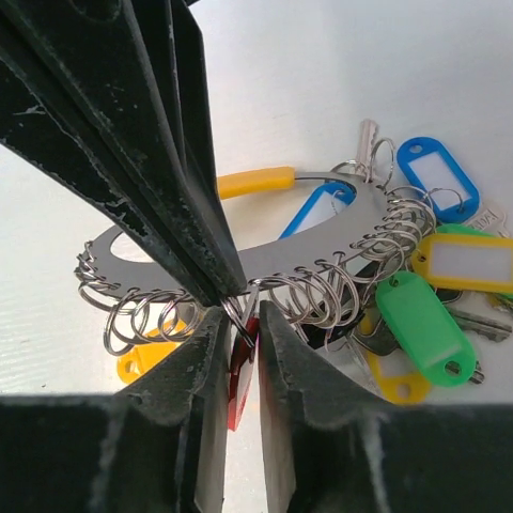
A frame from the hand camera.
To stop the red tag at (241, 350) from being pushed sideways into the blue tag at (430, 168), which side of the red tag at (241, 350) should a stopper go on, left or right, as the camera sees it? right
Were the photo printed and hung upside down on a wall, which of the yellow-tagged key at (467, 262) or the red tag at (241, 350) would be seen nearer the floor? the yellow-tagged key
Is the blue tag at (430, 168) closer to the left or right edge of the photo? right
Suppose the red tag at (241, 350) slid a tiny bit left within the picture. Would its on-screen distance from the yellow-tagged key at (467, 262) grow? yes
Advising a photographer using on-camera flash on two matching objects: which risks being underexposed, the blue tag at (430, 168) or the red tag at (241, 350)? the blue tag
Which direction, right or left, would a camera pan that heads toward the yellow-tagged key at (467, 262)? right
